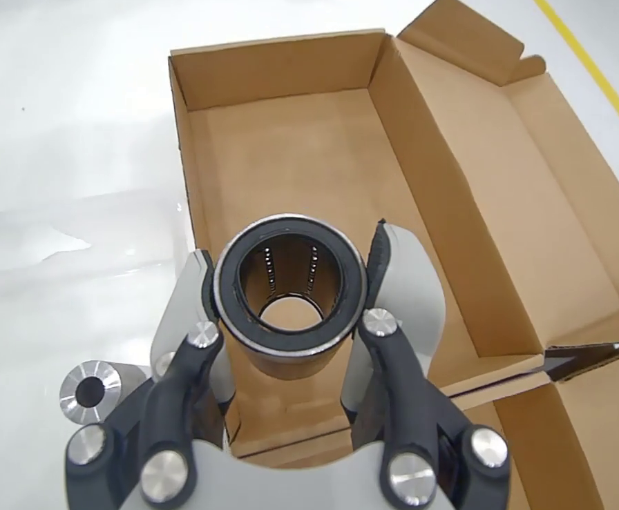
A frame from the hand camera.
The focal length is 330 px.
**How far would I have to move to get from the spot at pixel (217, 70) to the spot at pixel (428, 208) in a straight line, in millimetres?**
235 mm

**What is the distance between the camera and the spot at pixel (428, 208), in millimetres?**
304 mm

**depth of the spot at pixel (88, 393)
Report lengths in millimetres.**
197 mm

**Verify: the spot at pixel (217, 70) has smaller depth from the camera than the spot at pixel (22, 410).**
no

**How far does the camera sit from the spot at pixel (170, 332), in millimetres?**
95 mm

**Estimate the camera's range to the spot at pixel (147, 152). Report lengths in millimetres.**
316 mm

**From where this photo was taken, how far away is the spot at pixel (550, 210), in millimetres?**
330 mm

